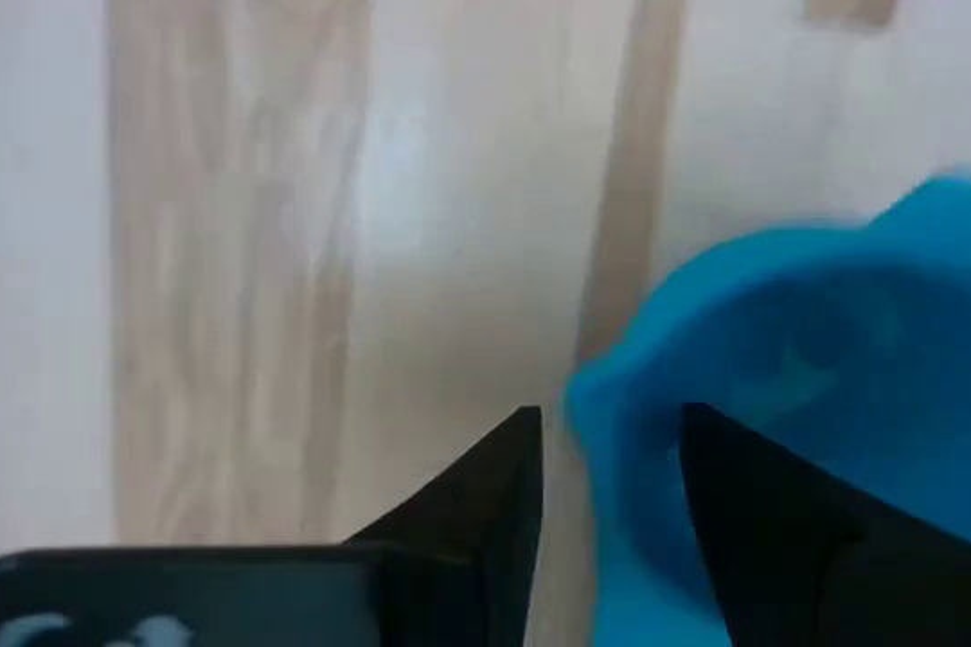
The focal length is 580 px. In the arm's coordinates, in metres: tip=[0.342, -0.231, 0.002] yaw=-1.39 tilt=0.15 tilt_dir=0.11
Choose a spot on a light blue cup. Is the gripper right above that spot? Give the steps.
Light blue cup: at (869, 338)
Going straight down, the gripper lands at: (610, 428)
Error right in the image ≈ 0.050 m
Error up in the image ≈ 0.016 m
Image right, in the arm's axes = (cos(yaw), sin(yaw)) = (cos(-1.39), sin(-1.39)) = (0.180, -0.984)
Image up, in the arm's axes = (-sin(yaw), cos(yaw)) = (0.984, 0.180)
Move = error right × image right + error up × image up = 0.050 × (0.180, -0.984) + 0.016 × (0.984, 0.180) = (0.025, -0.046) m
New position = tip + move = (0.342, -0.231) + (0.025, -0.046) = (0.367, -0.277) m
Length of the move = √(0.025² + (-0.046)²) = 0.052 m
Lined up (within 0.02 m)? 0.052 ≥ 0.02, so no
